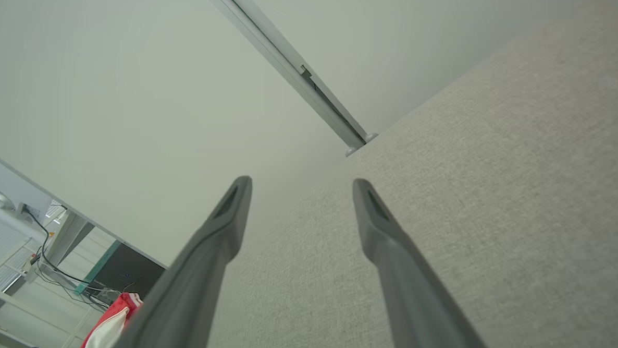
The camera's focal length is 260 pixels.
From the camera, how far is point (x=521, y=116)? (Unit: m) 0.225 m
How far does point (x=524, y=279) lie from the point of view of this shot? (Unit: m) 0.146 m
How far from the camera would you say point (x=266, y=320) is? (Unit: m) 0.278 m
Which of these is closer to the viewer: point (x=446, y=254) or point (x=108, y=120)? point (x=446, y=254)
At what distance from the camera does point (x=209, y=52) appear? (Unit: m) 0.608 m
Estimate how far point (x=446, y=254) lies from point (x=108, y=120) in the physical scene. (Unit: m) 0.908 m
